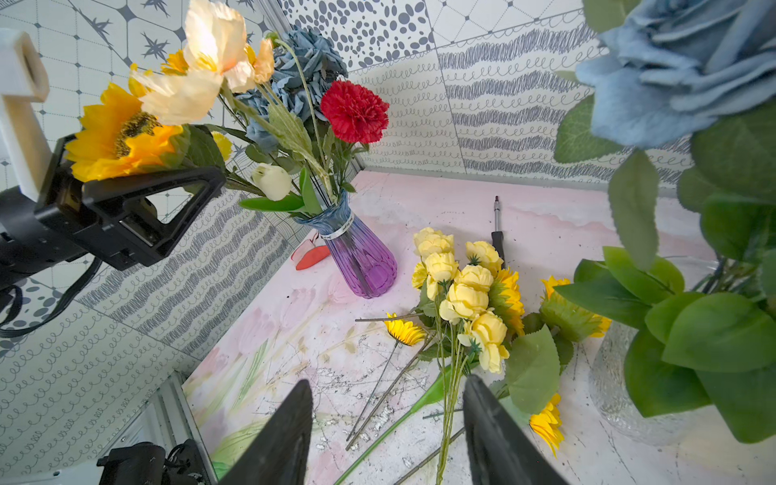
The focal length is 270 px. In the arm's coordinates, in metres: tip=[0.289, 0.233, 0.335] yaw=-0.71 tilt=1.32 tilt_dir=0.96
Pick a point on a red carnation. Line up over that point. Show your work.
Red carnation: pixel (354, 108)
Going straight down, the gripper lands: below the image
Gap right in the image ≈ -0.028 m
Gap up in the image ≈ 0.252 m
Image right, in the arm's axes = (cos(yaw), sin(yaw)) = (cos(-0.71), sin(-0.71)) = (0.758, -0.652)
Image up, in the arm's axes = (-sin(yaw), cos(yaw)) = (0.652, 0.758)
Move = gap right · image right + gap up · image up = -0.028 · (0.758, -0.652) + 0.252 · (0.652, 0.758) = (0.143, 0.209) m
New position = tip + move = (0.289, 0.233) + (0.143, 0.209) = (0.432, 0.442) m
Length of the move = √(0.143² + 0.209²) = 0.253 m
Lined up before moving (within 0.02 m)? 0.253 ≥ 0.02, so no
